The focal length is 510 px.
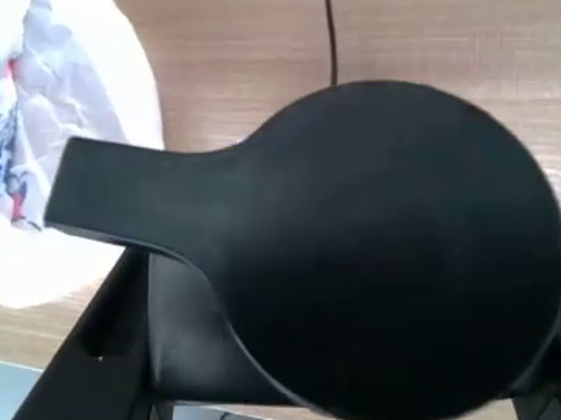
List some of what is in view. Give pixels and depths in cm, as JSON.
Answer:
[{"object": "bag", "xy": [8, 133], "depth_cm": 51.9}]

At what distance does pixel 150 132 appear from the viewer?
0.421m

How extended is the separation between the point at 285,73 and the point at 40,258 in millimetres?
255

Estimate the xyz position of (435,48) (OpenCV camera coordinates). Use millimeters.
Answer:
(128, -133, 418)

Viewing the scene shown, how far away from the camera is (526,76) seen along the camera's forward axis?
15.45 inches

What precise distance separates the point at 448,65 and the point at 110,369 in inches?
15.60

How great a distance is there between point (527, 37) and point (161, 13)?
33.8 centimetres

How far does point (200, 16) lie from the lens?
49.5cm

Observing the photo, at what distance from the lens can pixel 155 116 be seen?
43.1 cm

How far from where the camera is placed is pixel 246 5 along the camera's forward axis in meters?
0.483

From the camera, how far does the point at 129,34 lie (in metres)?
0.444

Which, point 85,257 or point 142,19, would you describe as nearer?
point 85,257

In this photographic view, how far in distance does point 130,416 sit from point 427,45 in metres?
0.411

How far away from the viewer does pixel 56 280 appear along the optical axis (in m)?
0.380

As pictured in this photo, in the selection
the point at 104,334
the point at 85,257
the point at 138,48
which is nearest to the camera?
the point at 104,334

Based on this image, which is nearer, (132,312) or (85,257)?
(132,312)

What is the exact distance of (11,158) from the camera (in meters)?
0.513

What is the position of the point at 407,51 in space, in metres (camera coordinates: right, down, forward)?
(0.106, -0.133, 0.425)
